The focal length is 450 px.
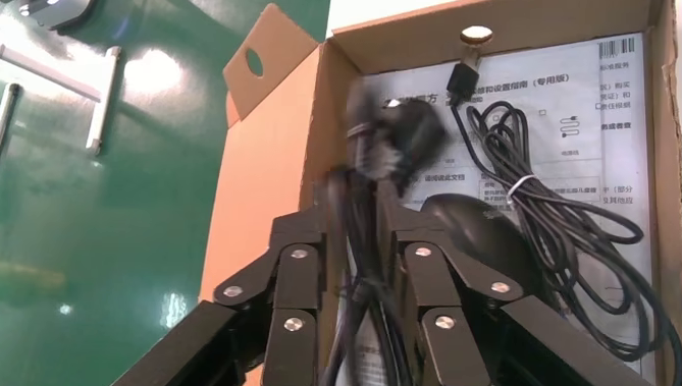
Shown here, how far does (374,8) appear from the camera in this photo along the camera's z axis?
1.078 ft

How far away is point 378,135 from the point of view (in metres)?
0.284

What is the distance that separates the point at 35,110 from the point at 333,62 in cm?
228.6

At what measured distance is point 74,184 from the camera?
1759mm

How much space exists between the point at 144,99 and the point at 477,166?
1714 millimetres

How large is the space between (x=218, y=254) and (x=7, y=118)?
2.365 metres

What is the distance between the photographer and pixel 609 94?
0.809 feet

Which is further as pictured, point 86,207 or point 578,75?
point 86,207

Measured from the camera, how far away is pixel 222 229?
1.368ft

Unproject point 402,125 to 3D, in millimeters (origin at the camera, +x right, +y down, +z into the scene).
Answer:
(38, -42, 282)

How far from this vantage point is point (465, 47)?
0.925 ft

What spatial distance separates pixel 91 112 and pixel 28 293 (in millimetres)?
779

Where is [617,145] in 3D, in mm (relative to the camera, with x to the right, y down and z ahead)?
(145, -25, 238)

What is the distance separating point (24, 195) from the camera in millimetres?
1892

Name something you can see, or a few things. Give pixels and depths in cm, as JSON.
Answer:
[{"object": "plug", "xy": [395, 131], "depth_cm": 28.2}, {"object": "printed sheet", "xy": [604, 96], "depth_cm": 24.8}]

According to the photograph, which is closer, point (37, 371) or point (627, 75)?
point (627, 75)

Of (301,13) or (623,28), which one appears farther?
(301,13)

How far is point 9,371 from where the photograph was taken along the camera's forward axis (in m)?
1.625
